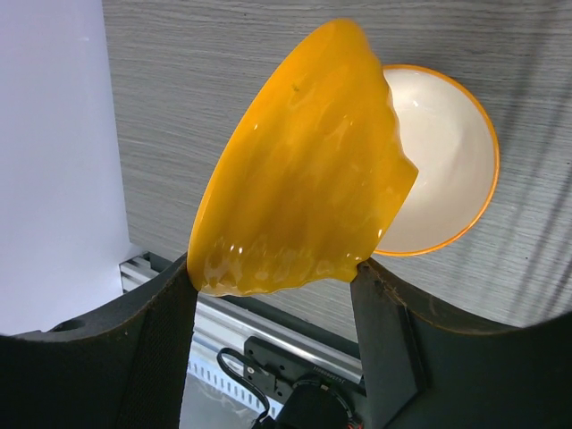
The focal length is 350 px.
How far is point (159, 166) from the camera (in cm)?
37.5
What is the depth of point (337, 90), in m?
0.114
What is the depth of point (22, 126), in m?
0.332
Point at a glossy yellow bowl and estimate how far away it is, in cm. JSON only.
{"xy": [304, 161], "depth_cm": 11.9}
